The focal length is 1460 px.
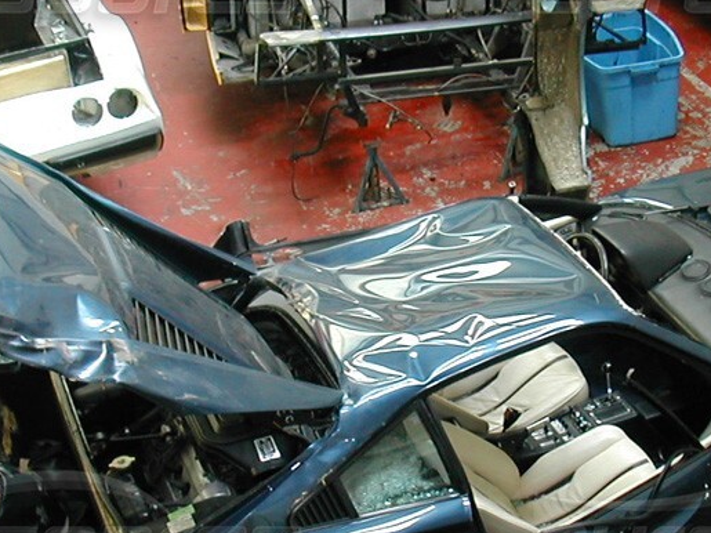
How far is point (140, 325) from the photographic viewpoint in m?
3.62

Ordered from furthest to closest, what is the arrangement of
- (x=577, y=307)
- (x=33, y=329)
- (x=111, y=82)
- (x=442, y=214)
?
(x=111, y=82) → (x=442, y=214) → (x=577, y=307) → (x=33, y=329)

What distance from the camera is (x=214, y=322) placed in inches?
153

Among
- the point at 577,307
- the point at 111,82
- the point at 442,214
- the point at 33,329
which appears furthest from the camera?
the point at 111,82

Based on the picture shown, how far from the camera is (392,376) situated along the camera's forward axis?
379 centimetres

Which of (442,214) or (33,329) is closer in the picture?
(33,329)

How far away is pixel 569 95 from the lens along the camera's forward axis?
6468 mm

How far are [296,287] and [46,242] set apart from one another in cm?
85

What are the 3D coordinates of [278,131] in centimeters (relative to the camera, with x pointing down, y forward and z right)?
(-67, 731, -39)

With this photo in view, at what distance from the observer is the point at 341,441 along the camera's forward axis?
3727 mm

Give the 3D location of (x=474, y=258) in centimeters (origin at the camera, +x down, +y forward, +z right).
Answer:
(-2, 431, 35)

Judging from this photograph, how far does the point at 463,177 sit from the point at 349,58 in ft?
2.56

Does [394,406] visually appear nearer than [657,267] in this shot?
Yes

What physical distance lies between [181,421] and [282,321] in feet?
1.55

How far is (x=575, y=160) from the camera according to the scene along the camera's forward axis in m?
6.33

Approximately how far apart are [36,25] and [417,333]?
11.3 feet

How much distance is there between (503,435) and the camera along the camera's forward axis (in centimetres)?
427

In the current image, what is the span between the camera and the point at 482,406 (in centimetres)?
433

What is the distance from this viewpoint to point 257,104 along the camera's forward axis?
7559mm

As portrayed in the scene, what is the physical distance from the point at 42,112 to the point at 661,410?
10.3 ft

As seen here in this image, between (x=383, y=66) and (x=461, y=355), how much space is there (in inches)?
132

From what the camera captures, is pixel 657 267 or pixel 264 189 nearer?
pixel 657 267

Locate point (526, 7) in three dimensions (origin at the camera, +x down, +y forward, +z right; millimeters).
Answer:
(-1203, 6737, 796)
